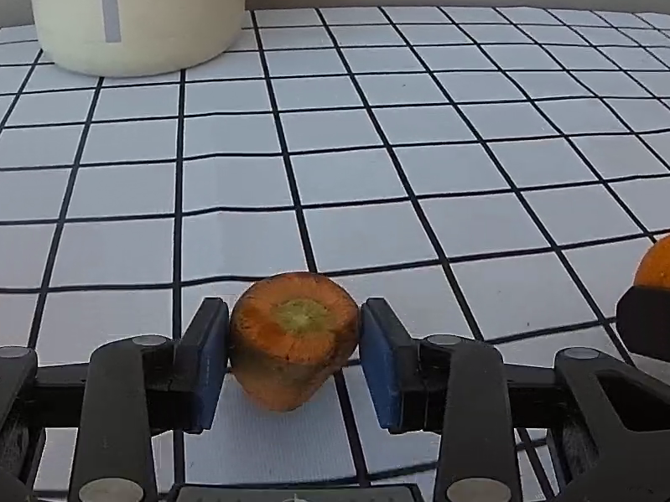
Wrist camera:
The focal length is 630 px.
Please work out how wide the carrot stub near (293, 326) is. (in inches) Answer in a sentence.
Answer: From the image, the width of the carrot stub near (293, 326) is estimated at 1.3 inches.
Need depth of the carrot stub near (293, 326) from the camera. (in inches) Answer in a sentence.
Answer: The range from the camera to the carrot stub near (293, 326) is 5.5 inches.
